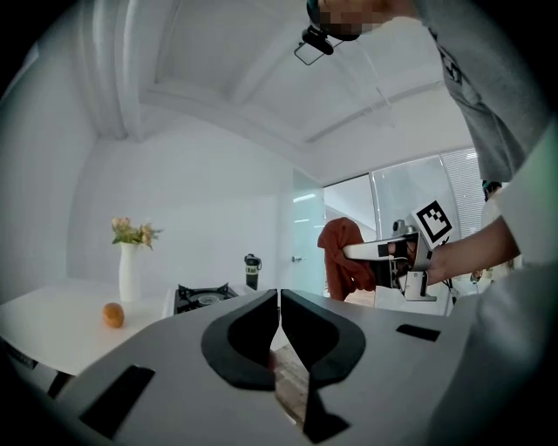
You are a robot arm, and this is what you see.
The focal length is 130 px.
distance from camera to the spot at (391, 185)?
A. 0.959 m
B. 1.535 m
B
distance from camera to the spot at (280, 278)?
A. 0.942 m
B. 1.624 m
B
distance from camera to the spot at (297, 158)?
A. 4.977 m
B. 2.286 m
B
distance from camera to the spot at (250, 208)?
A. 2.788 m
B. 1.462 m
B
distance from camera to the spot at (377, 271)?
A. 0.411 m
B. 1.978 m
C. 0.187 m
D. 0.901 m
C
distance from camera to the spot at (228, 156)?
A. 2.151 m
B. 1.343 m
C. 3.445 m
B
